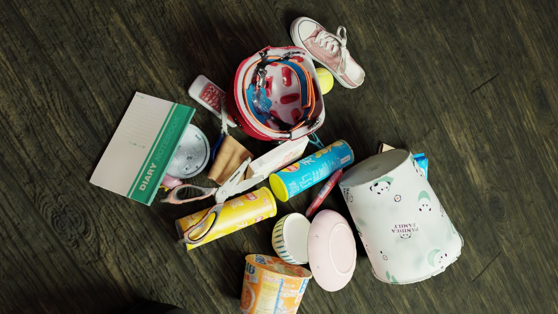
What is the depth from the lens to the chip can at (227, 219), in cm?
87.2
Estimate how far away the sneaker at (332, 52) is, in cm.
100.3
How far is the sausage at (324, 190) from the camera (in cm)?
97.3
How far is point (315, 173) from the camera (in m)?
0.932
